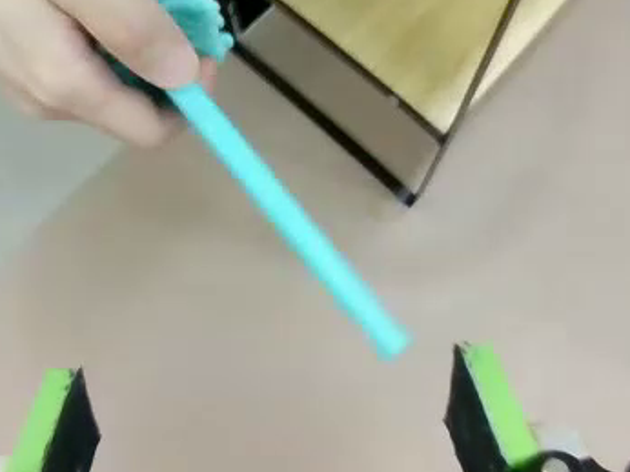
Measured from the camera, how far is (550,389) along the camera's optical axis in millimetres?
486

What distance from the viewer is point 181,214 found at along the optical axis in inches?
20.40

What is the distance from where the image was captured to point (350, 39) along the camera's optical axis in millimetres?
370

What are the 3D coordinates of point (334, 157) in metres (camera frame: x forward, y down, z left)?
(0.524, -0.062, -0.016)

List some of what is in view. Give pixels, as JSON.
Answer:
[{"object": "teal duster", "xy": [281, 221]}]

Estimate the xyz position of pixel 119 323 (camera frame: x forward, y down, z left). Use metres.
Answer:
(0.502, 0.071, 0.152)

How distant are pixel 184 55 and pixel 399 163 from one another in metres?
0.33

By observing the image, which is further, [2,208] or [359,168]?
[2,208]

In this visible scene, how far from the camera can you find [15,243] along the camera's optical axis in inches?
56.72

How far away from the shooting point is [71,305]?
50.5 centimetres

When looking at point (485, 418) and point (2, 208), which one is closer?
point (485, 418)

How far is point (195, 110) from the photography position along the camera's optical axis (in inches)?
8.63

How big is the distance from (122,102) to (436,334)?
1.129 ft

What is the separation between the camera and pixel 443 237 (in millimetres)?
509

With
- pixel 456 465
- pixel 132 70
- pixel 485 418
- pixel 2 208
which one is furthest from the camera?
pixel 2 208

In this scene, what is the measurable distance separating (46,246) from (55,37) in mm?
357

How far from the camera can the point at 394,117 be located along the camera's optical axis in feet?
1.74

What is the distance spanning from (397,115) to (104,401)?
1.070ft
